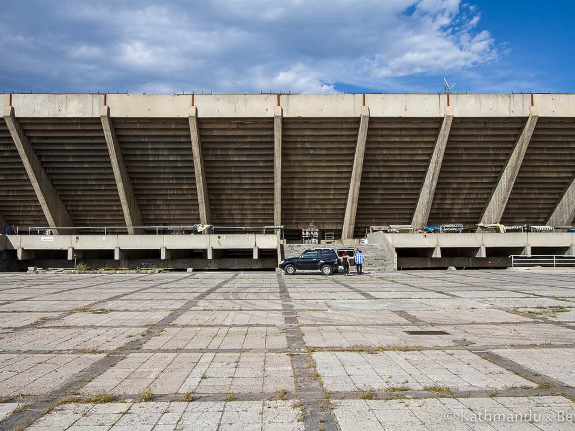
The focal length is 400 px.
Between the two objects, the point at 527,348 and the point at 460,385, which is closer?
the point at 460,385

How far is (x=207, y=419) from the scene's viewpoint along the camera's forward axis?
12.5 ft

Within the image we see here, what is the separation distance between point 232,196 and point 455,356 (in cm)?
2473

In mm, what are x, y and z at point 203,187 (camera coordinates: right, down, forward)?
(-5850, -1980, 27449)

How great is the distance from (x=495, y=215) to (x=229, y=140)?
65.7 ft

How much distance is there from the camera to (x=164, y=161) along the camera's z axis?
2720 centimetres

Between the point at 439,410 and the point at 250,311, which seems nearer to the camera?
the point at 439,410

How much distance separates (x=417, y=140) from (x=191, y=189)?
1617 centimetres

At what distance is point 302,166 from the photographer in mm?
27804

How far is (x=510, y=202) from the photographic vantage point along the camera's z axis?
29633 mm

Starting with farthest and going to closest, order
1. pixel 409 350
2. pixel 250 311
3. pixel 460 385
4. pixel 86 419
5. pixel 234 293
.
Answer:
pixel 234 293 > pixel 250 311 > pixel 409 350 > pixel 460 385 > pixel 86 419

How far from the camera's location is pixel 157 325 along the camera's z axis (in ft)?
27.2

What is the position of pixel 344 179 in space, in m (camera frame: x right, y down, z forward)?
(4.11, -2.61, 28.46)

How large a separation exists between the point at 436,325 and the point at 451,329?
1.49 ft

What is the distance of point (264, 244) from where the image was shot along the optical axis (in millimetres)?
27319

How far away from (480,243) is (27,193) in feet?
105

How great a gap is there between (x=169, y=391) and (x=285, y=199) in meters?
25.5

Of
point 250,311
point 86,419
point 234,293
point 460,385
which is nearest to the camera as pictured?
point 86,419

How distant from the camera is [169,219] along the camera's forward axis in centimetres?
3076

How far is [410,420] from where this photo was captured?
3.77 meters

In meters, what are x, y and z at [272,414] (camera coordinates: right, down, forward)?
(-0.15, 1.97, 3.92)

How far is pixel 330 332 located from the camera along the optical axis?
7607 mm

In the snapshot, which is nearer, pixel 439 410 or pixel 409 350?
pixel 439 410
